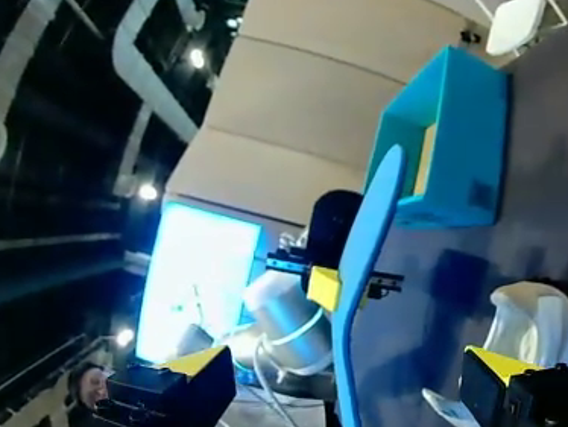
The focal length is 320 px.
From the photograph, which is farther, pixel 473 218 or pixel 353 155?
pixel 353 155

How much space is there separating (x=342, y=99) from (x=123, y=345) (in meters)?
5.68

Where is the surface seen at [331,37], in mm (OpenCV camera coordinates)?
(321, -1432, 2297)

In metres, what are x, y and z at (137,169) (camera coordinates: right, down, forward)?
(-2.678, -0.810, 5.340)

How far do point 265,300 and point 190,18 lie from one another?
5.98m

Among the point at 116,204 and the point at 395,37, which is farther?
the point at 116,204

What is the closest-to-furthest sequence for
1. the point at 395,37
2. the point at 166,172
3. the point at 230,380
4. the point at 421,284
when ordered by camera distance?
the point at 230,380 → the point at 421,284 → the point at 395,37 → the point at 166,172

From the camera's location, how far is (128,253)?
5.49m

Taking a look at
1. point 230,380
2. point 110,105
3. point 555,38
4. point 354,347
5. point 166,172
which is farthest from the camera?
point 166,172

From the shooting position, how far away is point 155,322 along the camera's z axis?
1841 mm

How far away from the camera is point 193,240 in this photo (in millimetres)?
1948

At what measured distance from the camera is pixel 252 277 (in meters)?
1.98

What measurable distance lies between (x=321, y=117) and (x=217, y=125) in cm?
80.4

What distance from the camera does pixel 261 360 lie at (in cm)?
51.9

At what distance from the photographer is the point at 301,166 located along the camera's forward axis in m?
2.35

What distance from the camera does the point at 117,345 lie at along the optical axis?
520.3cm

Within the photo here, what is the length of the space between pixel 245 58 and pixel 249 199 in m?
1.19

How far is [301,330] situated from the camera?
45.9 cm

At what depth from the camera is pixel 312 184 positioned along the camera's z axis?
89.46 inches

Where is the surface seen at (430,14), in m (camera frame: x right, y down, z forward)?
(1.151, -1.758, 2.162)

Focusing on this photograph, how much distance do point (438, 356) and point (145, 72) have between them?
5595mm

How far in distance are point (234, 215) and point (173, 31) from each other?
4.50 m
